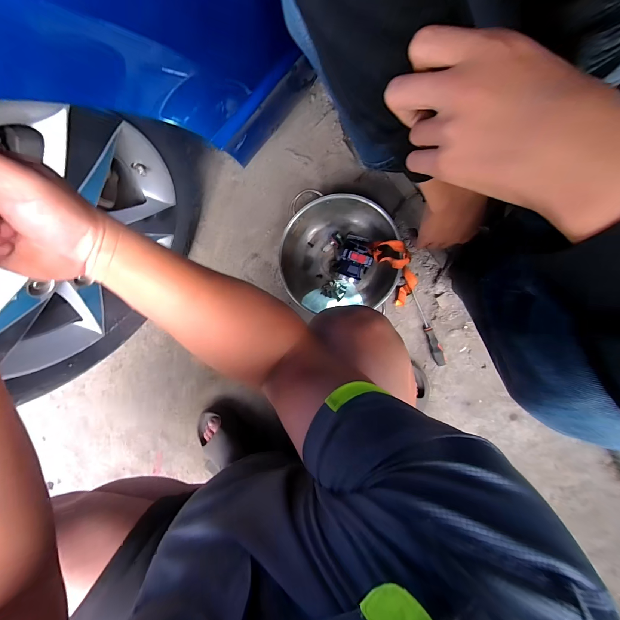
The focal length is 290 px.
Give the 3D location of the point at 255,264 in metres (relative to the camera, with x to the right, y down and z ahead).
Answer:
(-0.134, -0.112, 0.715)

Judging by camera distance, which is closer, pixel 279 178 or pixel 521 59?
pixel 521 59

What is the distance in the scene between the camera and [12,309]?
41.1 cm

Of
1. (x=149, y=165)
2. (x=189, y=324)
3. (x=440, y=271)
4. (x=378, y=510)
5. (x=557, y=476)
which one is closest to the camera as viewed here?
(x=378, y=510)

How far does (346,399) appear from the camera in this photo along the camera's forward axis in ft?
0.808

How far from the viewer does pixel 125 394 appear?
2.556 ft

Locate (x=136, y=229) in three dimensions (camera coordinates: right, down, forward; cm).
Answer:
(-32.3, -15.0, 54.0)

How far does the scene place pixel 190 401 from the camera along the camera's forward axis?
758 mm

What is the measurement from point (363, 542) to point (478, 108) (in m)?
0.261

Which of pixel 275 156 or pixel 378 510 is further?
pixel 275 156

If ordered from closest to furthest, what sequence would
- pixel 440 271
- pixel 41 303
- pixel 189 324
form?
pixel 189 324 < pixel 41 303 < pixel 440 271

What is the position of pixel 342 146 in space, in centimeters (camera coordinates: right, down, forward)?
(7.4, -37.3, 66.2)

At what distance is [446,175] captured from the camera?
0.192 m

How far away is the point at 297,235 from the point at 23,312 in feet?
1.593

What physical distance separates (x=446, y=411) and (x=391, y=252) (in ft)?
1.302

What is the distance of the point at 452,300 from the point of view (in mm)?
661

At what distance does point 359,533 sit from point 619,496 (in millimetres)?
903

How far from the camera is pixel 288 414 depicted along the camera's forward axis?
0.928ft

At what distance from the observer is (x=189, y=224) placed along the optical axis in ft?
2.115

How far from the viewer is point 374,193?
0.657 m

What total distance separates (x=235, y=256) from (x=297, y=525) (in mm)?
603

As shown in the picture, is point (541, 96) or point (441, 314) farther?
point (441, 314)

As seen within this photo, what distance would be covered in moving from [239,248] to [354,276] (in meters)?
0.289
